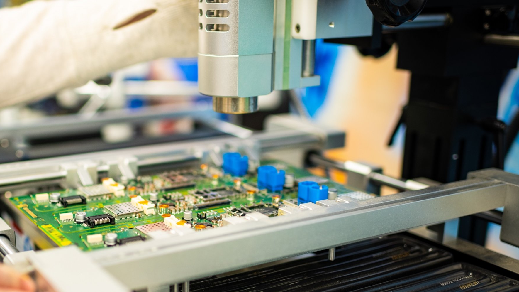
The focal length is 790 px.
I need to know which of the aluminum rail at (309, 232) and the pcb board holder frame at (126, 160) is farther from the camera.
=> The pcb board holder frame
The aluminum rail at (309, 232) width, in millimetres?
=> Roughly 24 millimetres
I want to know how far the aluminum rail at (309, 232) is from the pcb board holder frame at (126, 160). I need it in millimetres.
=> Roughly 216 millimetres
